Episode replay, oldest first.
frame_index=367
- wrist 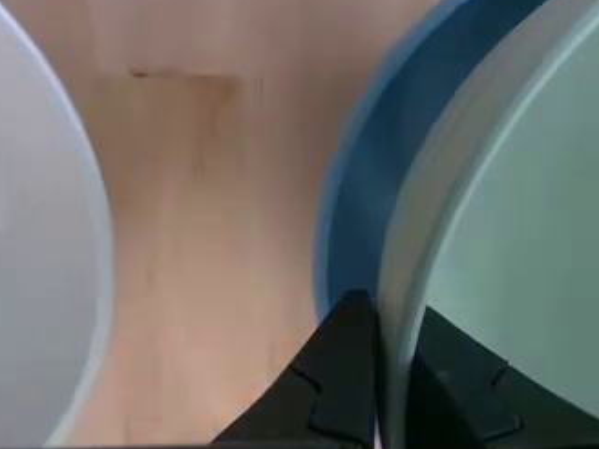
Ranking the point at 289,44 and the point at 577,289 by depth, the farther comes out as the point at 289,44.
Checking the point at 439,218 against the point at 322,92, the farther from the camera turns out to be the point at 322,92.
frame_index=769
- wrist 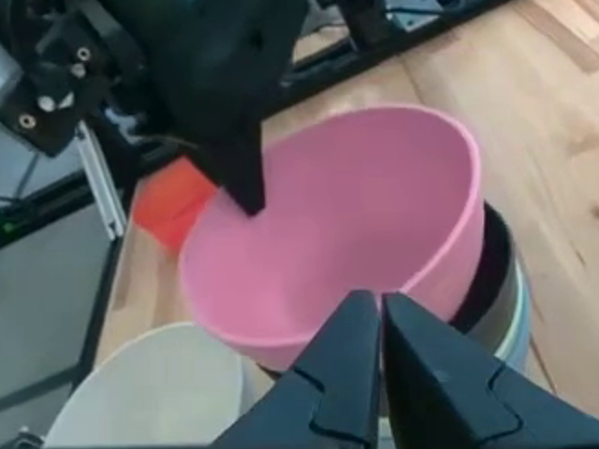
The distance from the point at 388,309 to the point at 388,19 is 26.3 in.
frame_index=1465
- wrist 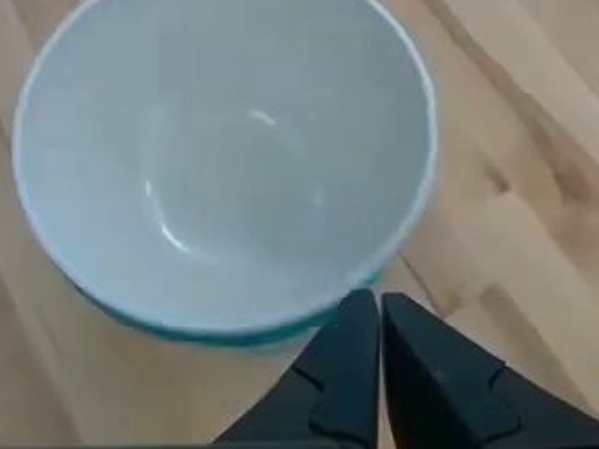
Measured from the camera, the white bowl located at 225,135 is 10.7 in away.
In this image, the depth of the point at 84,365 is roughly 14.7 in.
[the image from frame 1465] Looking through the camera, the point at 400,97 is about 8.9 in away.
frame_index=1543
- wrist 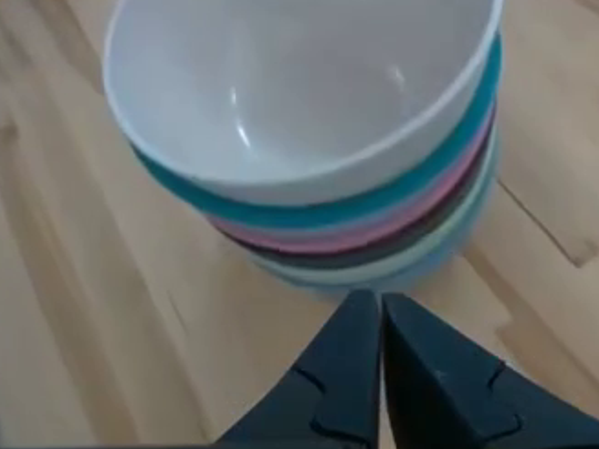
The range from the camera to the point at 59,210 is 18.2 in.
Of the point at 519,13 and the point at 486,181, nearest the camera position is the point at 486,181.
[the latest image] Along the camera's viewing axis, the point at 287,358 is 14.0 in out.
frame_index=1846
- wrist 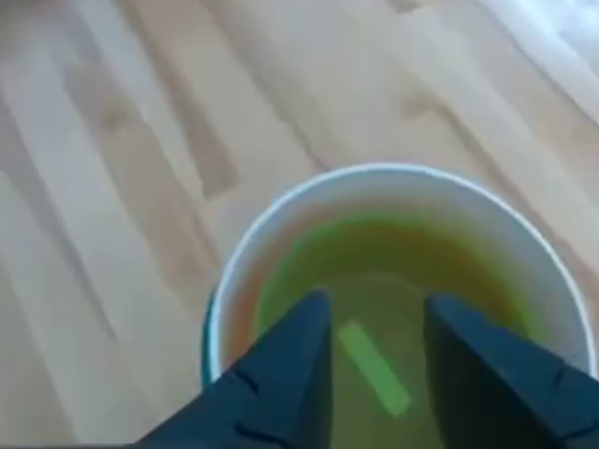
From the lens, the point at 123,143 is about 18.5 in away.
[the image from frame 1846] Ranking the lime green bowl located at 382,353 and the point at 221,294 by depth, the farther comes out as the lime green bowl located at 382,353.
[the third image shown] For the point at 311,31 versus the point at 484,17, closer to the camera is the point at 311,31.
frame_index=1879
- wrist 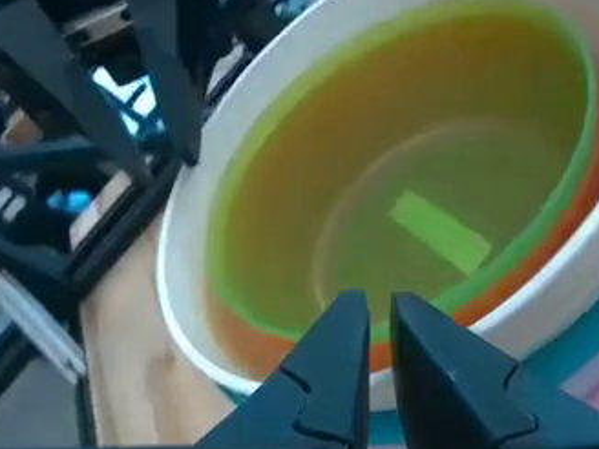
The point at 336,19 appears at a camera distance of 8.2 in.
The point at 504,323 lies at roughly 4.2 in from the camera.
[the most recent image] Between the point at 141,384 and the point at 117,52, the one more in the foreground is the point at 117,52.
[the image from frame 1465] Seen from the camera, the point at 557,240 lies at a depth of 14.6 in.
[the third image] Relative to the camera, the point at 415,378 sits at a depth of 3.2 in.
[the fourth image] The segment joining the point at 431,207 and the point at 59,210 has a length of 13.0 in.
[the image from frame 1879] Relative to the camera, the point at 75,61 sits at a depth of 8.1 in.
